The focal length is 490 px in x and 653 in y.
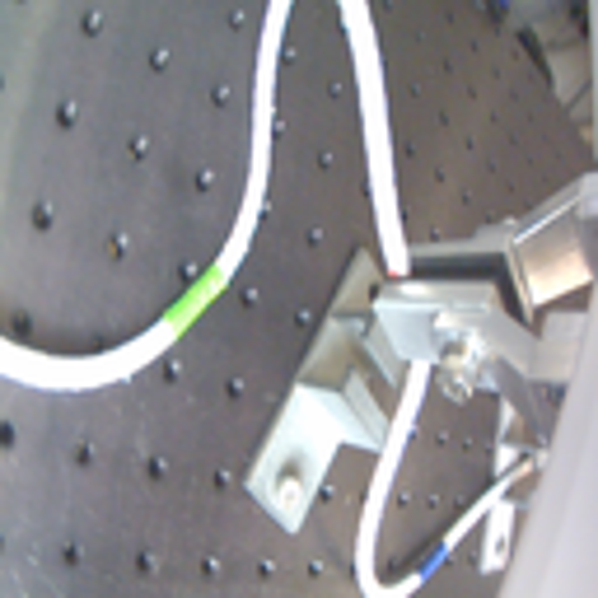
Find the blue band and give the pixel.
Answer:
[436, 562]

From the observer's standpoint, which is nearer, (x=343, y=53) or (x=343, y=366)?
(x=343, y=366)

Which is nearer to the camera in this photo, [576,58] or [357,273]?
[357,273]

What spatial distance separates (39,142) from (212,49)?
0.218 feet

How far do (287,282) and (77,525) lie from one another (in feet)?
0.323

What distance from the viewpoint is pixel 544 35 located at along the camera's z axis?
1271mm

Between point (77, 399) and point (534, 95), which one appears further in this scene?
point (534, 95)

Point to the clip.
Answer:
(352, 399)

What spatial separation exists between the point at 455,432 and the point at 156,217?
0.178 m

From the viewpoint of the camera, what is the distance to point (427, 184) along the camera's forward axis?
0.775ft

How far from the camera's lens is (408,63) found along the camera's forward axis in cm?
23.0

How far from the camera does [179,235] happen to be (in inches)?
6.21

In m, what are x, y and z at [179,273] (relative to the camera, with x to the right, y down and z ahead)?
(-0.038, -0.006, 0.160)

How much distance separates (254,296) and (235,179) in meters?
0.032

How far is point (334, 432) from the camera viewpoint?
0.629ft

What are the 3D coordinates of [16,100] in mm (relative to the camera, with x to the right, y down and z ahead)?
(-82, -44, 125)

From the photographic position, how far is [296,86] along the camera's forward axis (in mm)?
188

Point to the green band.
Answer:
(198, 301)

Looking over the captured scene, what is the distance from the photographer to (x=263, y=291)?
0.178 metres

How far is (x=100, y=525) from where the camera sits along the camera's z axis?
140mm
